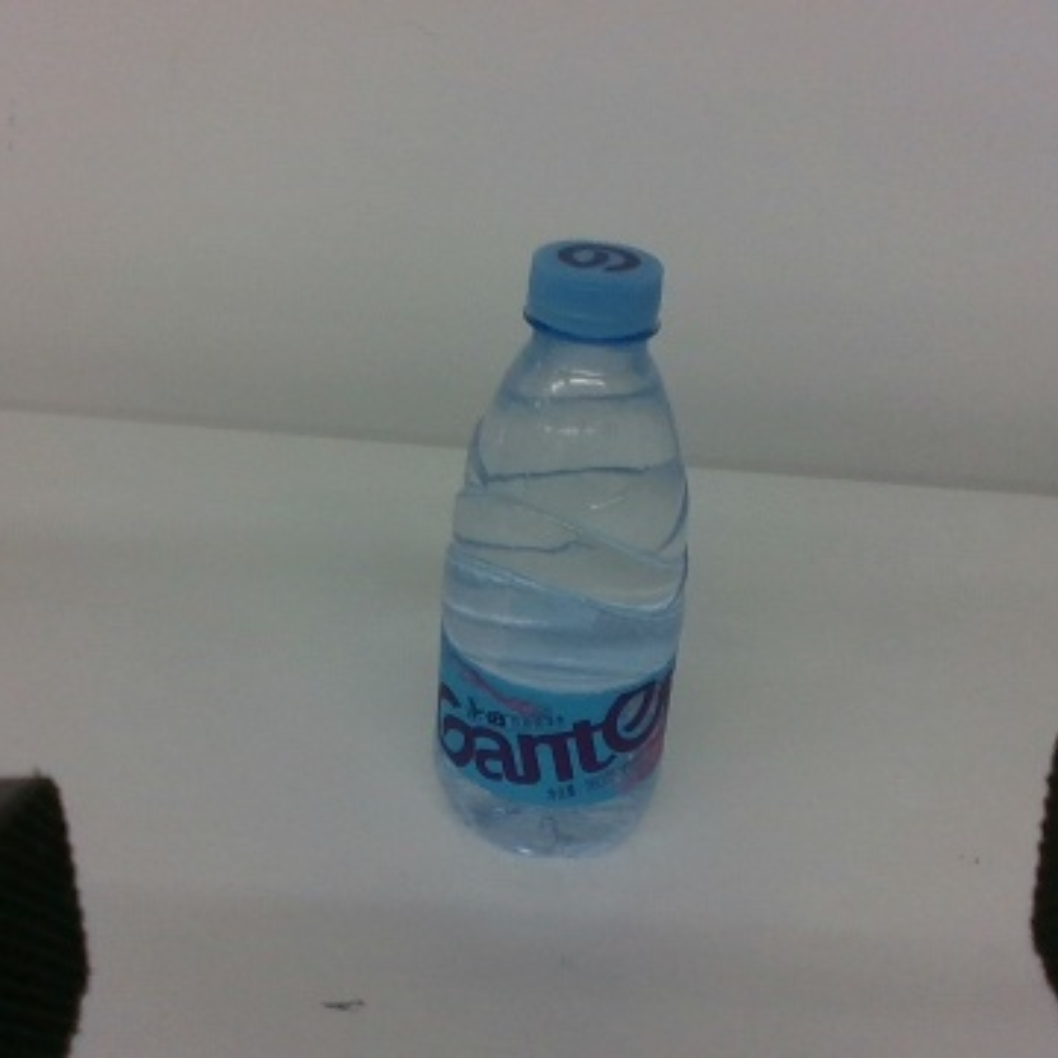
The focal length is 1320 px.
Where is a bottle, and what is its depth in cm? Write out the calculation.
Pixel: (565, 553)
Endpoints: (453, 538), (682, 559)
Apparent size = sqrt((682 - 453)^2 + (559 - 538)^2) = 230 px
Actual size: about 5.9 cm
Depth = focal length * actual size / apparent size = 1320 * 5.9 / 230 = 33.9 cm
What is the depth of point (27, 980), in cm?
11.3
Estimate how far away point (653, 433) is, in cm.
32.5
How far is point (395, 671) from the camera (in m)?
0.455
